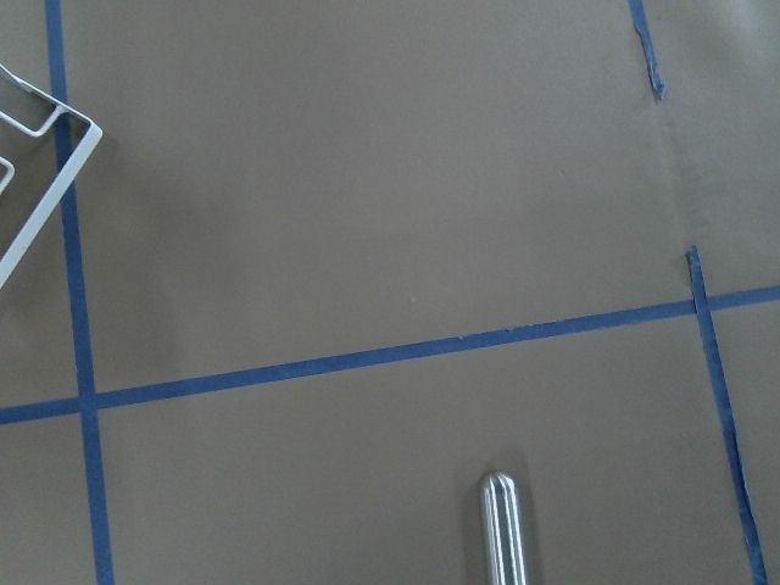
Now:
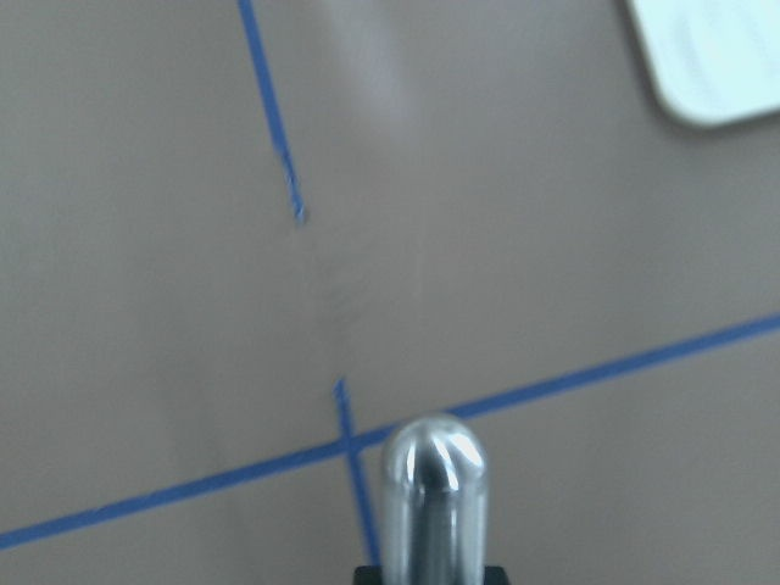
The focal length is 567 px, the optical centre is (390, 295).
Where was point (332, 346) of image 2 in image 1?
[686, 216]
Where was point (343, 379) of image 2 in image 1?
[695, 247]
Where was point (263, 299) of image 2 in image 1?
[624, 164]
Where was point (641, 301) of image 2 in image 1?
out of view
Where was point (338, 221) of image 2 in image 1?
[693, 102]
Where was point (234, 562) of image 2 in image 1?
[593, 402]
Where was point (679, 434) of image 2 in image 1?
out of view
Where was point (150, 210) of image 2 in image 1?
[516, 65]
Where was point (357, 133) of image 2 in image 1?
[712, 26]
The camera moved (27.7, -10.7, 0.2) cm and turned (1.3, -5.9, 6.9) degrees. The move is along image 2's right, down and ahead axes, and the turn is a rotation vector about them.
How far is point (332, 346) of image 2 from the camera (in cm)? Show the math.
Match in image 1: (686, 216)
Lens distortion: small
Without the rotation = (686, 216) rotated by (-1.3, 5.9, -6.9) degrees = (751, 184)
Disparity in x = 751 - 332 = 419 px
Pixels from centre = 751 - 390 = 361 px
Depth = (focal length × move right - pixels from centre × move ahead) / disparity = (567 × 27.7 - 361 × 0.2) / 419 = (15705.9 - 72.2) / 419 = 15633.7 / 419 = 37.3 cm
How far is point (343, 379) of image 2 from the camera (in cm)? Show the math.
Match in image 1: (695, 247)
Lens distortion: small
Without the rotation = (695, 247) rotated by (-1.3, 5.9, -6.9) degrees = (766, 215)
Disparity in x = 766 - 343 = 423 px
Pixels from centre = 766 - 390 = 376 px
Depth = (focal length × move right - pixels from centre × move ahead) / disparity = (567 × 27.7 - 376 × 0.2) / 423 = (15705.9 - 75.2) / 423 = 15630.7 / 423 = 37.0 cm
